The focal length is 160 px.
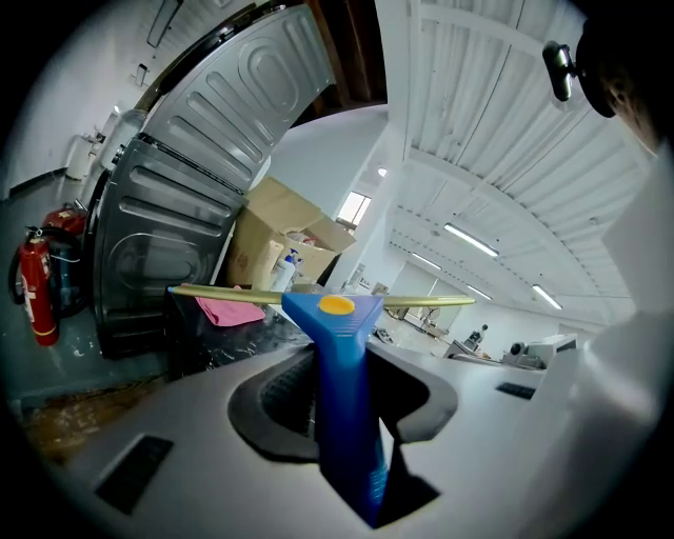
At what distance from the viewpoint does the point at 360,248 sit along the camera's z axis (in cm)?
211.1

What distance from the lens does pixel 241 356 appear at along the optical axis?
0.829 feet

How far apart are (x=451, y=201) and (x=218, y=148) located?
122.99 inches

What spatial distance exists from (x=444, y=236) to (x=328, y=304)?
3.821 meters

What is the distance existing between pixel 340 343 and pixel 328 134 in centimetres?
202.5

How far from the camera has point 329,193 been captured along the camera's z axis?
1.375 metres

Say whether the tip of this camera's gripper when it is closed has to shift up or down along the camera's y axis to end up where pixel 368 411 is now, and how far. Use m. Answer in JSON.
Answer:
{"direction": "down", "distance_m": 0.035}

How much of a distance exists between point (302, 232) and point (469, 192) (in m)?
2.145

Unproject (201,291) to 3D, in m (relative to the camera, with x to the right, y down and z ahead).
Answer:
(-0.140, 0.023, 0.133)

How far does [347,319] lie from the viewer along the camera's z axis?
0.109 m

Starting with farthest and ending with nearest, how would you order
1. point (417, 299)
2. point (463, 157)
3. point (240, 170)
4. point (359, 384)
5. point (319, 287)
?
point (463, 157), point (319, 287), point (240, 170), point (417, 299), point (359, 384)

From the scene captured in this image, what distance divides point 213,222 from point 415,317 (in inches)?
268.03

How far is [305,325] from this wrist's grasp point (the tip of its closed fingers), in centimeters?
3.3

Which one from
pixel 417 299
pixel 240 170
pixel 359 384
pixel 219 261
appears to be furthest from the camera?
pixel 219 261

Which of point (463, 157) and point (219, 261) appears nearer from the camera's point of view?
point (219, 261)

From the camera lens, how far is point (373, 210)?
2116 mm

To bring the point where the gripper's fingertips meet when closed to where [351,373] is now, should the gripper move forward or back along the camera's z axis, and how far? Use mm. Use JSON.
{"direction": "back", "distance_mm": 23}

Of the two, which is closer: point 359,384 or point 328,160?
point 359,384

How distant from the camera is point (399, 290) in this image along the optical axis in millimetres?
4818

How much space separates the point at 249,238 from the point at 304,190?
3.279 ft

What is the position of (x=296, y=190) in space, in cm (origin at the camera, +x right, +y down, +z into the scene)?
(-41.1, -79.0, 147.2)

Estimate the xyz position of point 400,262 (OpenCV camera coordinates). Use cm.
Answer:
(203.2, -18.6, 488.4)

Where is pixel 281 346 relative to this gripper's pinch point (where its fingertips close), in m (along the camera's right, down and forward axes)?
(-0.142, 0.136, 0.237)

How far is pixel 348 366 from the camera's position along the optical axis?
0.088m

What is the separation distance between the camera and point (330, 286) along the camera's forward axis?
2158mm

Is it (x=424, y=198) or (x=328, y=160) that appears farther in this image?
(x=424, y=198)

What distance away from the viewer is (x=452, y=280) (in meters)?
4.340
